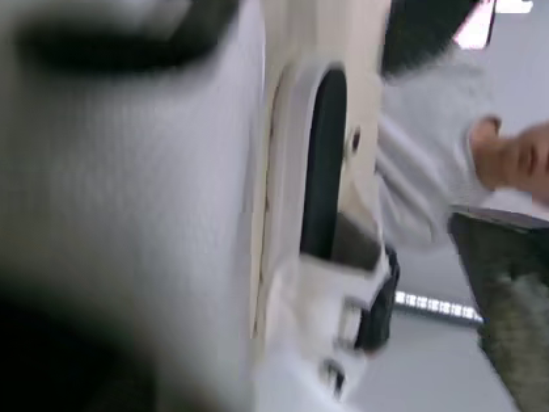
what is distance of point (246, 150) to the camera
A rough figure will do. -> 10 centimetres
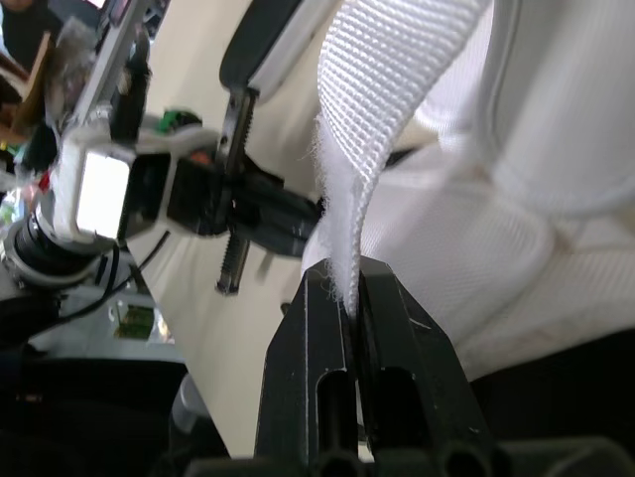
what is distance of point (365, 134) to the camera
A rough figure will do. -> 7 centimetres
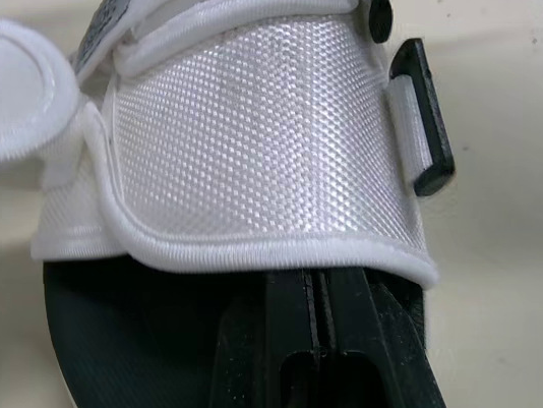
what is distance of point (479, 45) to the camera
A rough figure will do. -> 16 centimetres
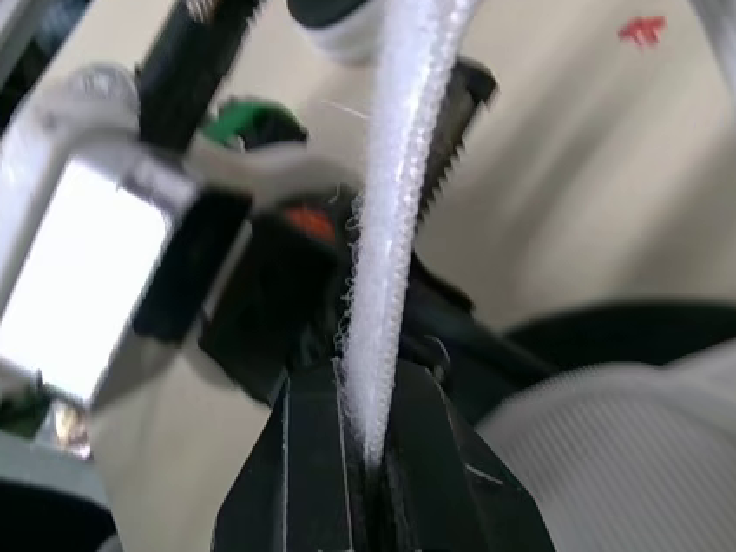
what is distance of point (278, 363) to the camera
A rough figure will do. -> 14 centimetres
